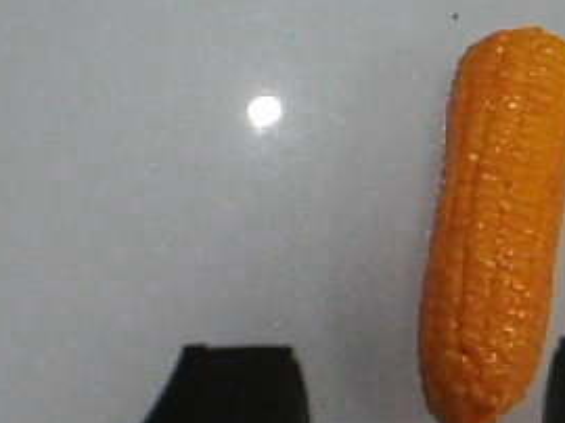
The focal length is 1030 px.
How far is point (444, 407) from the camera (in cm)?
29.9
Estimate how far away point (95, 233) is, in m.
0.36
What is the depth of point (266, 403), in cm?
9.8
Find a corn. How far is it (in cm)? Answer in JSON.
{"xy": [511, 120], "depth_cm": 32.2}
